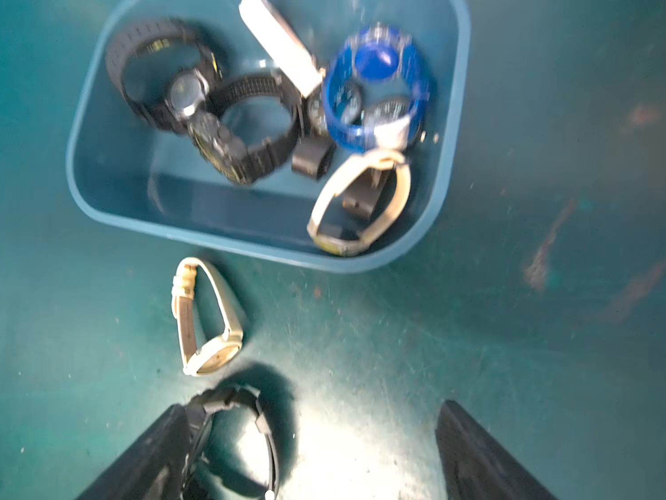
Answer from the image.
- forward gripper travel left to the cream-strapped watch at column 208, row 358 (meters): 0.086
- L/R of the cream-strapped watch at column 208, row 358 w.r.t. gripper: left
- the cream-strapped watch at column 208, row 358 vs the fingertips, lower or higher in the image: higher
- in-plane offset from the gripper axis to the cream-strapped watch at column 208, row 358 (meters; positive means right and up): [-0.063, -0.054]
